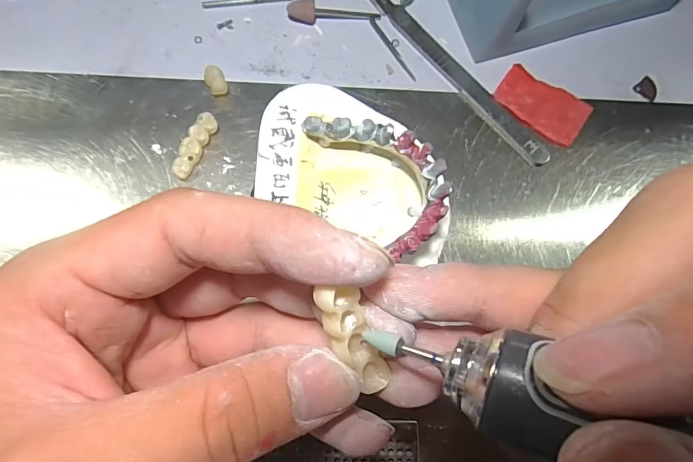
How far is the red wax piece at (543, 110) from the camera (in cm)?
20.2
